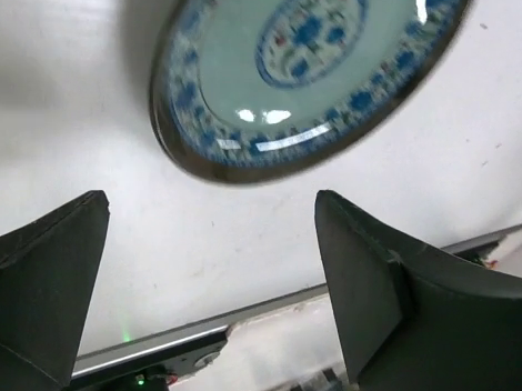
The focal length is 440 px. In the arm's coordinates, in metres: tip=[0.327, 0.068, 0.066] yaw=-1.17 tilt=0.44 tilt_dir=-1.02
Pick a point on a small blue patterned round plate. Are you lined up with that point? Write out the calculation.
Small blue patterned round plate: at (329, 6)
Going straight down, the gripper lands at: (174, 137)
Offset right in the image ≈ 0.074 m
Offset up in the image ≈ 0.033 m
Image right, in the arm's axes = (cos(yaw), sin(yaw)) = (cos(-1.17), sin(-1.17)) = (0.390, -0.921)
Image up, in the arm's axes = (-sin(yaw), cos(yaw)) = (0.921, 0.390)
Move = offset right × image right + offset up × image up = 0.074 × (0.390, -0.921) + 0.033 × (0.921, 0.390) = (0.059, -0.055) m
Target = tip + move = (0.327, 0.068) + (0.059, -0.055) = (0.386, 0.013) m
Length of the move = √(0.059² + (-0.055)²) = 0.081 m
Lined up (within 0.02 m)? 0.081 ≥ 0.02, so no
